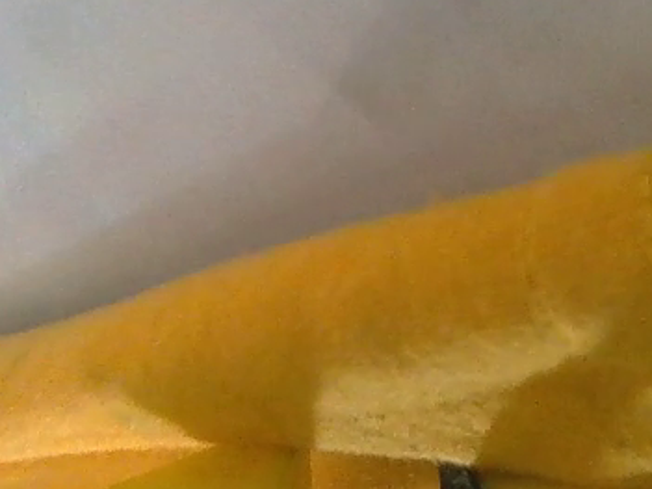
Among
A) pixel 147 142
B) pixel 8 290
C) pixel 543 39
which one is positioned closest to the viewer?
pixel 543 39

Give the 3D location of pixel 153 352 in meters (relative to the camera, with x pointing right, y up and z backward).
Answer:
(-0.020, -0.012, -0.086)

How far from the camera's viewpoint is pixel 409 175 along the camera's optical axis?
0.073 m

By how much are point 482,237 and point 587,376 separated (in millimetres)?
16

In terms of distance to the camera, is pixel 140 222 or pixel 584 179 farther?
pixel 140 222

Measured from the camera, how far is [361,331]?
0.238 feet

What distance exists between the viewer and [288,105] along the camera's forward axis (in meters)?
0.073

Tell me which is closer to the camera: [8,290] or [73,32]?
[73,32]

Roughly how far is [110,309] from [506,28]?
0.201ft

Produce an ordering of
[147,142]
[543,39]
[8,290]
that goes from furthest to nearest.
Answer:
[8,290]
[147,142]
[543,39]

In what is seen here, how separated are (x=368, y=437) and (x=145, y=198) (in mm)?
38

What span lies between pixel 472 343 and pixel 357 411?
0.016 metres

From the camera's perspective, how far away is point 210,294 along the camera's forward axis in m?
0.084

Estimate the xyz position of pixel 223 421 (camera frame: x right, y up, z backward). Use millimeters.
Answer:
(-11, -20, -84)

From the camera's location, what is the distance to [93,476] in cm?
10.9

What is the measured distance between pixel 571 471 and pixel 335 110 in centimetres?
4.3

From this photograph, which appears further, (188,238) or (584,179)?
(188,238)

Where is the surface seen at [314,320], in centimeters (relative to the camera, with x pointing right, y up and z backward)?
(-0.1, -0.8, -7.5)

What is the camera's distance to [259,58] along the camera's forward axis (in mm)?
71

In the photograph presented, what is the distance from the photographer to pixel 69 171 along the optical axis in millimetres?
90

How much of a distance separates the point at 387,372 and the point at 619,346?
22 millimetres

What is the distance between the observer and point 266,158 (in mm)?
78

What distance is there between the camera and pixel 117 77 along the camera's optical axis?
0.258 feet
